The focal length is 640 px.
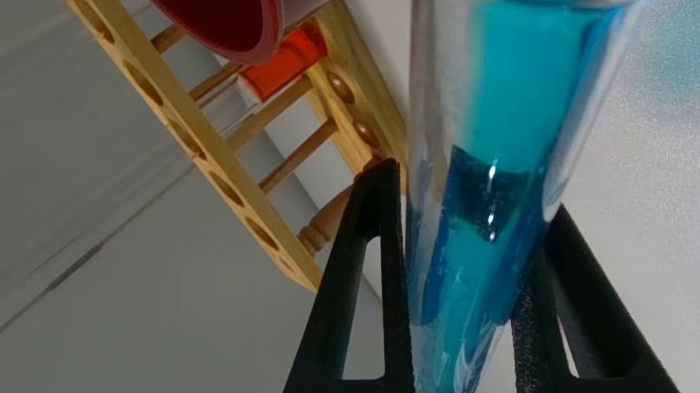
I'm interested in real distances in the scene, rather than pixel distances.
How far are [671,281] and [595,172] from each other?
5.6 cm

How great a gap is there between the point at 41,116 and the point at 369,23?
0.27 meters

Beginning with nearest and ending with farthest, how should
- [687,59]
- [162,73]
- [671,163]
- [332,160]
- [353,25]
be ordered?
1. [687,59]
2. [671,163]
3. [162,73]
4. [353,25]
5. [332,160]

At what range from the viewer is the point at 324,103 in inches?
13.57

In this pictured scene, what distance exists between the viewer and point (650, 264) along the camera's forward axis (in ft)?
0.80

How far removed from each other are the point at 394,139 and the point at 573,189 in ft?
0.33

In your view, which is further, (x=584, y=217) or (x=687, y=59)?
(x=584, y=217)

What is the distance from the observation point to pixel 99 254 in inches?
19.48

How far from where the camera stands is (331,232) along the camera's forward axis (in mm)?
326

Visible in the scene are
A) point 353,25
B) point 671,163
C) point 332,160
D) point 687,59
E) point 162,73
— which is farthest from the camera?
point 332,160

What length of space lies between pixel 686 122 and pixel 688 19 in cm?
3.5

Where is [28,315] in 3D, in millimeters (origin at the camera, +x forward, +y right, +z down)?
(478, -231, 86)

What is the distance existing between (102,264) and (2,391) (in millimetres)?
113

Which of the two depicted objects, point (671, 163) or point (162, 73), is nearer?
point (671, 163)

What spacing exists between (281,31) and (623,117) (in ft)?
0.42

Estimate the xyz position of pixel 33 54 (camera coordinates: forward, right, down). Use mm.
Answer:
(430, -204, -92)

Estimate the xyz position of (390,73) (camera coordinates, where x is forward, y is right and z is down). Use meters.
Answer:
(0.295, 0.020, -0.057)

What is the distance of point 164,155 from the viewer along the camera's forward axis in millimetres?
503

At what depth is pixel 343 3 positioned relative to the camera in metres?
0.28

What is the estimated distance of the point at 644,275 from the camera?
25.4 cm

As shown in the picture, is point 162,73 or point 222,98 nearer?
point 162,73

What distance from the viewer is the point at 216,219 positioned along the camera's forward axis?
542 millimetres

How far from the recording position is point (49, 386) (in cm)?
49.9
